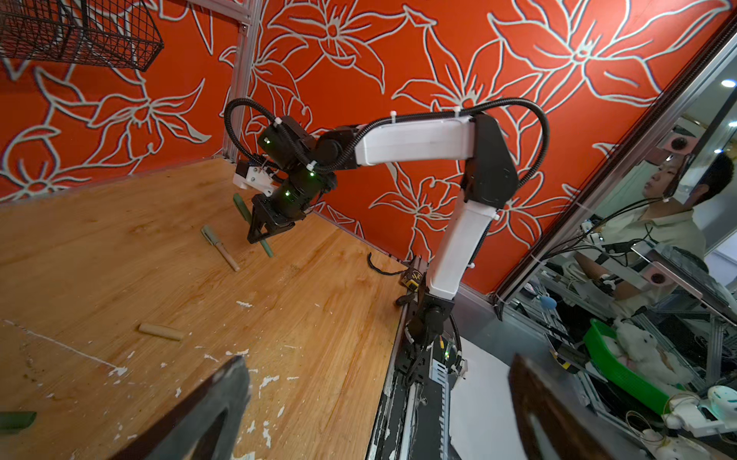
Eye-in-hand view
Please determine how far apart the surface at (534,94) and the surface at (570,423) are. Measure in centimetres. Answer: 72.8 centimetres
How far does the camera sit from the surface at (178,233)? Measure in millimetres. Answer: 539 millimetres
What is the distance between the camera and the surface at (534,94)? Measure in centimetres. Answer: 61.6 centimetres
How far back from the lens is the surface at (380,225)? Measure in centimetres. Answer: 87.1 centimetres
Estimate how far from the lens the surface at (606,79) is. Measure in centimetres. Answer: 57.0 centimetres
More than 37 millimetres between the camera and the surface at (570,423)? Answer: yes
